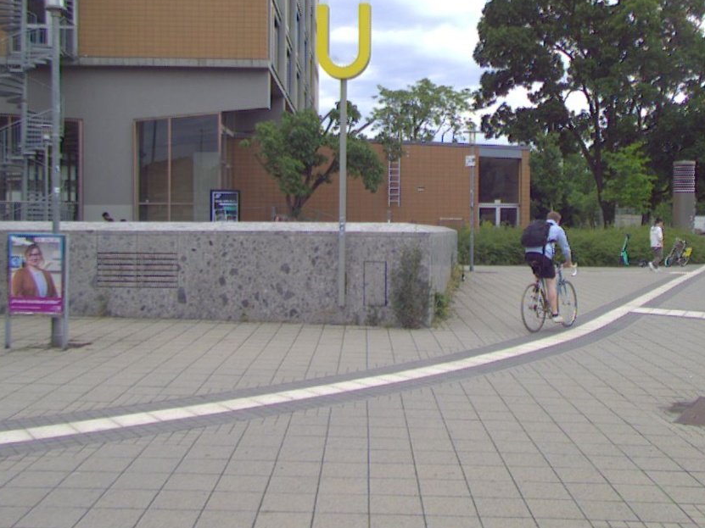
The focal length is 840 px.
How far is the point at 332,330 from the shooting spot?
11280mm

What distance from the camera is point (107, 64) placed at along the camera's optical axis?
112 feet

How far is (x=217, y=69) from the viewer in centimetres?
3421

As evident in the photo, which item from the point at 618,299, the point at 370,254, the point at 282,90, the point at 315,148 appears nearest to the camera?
the point at 370,254

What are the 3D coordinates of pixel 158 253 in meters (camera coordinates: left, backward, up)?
(2.83, -12.48, 0.14)

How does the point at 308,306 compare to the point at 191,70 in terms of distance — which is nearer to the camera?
the point at 308,306

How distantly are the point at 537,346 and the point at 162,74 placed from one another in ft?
89.3

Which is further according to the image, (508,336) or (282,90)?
(282,90)

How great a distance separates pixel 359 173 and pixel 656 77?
113ft

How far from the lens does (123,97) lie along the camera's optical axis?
34.2 meters

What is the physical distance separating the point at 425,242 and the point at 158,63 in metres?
24.8

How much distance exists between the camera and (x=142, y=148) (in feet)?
134

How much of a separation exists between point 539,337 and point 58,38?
6824 millimetres

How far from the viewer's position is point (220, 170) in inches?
1487

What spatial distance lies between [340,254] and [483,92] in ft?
175

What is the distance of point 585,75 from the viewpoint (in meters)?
50.5

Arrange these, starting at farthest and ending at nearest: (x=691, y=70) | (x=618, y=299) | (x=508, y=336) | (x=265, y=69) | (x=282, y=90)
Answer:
(x=691, y=70) > (x=282, y=90) > (x=265, y=69) > (x=618, y=299) > (x=508, y=336)

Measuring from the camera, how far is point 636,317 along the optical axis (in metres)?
13.5

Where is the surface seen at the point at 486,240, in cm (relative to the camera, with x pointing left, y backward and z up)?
(-510, -3166, 86)

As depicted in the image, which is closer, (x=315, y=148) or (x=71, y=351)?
(x=71, y=351)

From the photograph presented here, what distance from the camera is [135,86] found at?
34.2 metres

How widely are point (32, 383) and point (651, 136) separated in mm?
47467

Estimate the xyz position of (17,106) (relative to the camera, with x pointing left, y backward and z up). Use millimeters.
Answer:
(13070, -33393, 5923)
